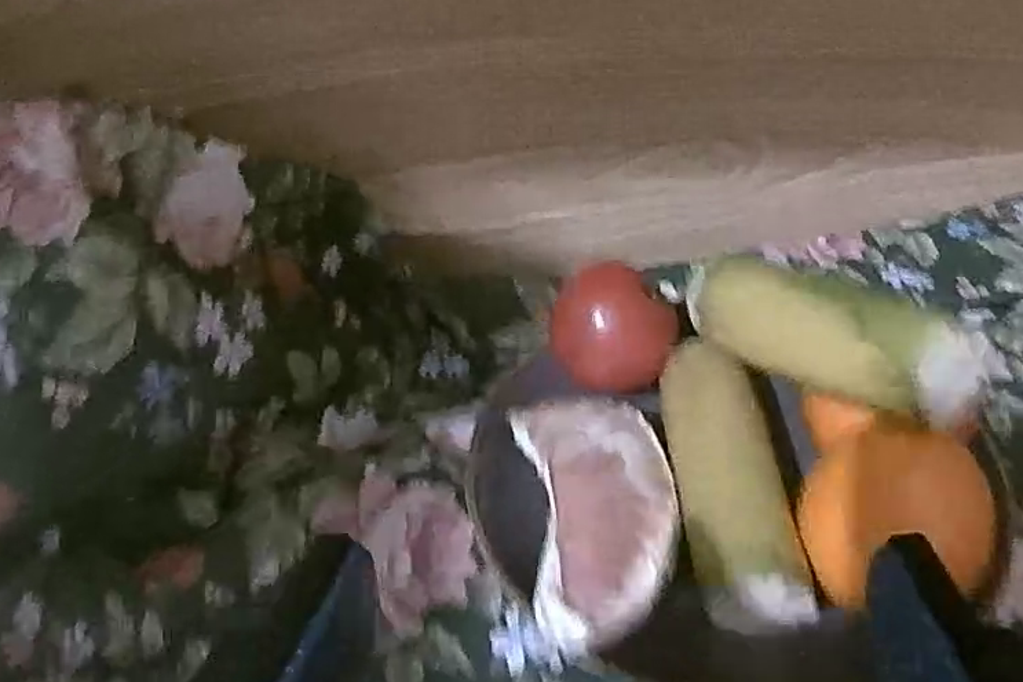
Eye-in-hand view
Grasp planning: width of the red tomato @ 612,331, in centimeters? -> I'd put it at 4.8 cm.
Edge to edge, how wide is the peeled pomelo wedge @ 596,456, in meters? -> That'd be about 0.041 m.
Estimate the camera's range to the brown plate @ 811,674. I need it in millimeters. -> Its depth is about 232 mm.
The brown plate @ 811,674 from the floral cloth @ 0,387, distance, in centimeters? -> It's about 26.3 cm.
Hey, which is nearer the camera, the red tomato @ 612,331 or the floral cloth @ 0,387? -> It's the floral cloth.
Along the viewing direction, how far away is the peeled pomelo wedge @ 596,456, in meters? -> I'd say 0.277 m.
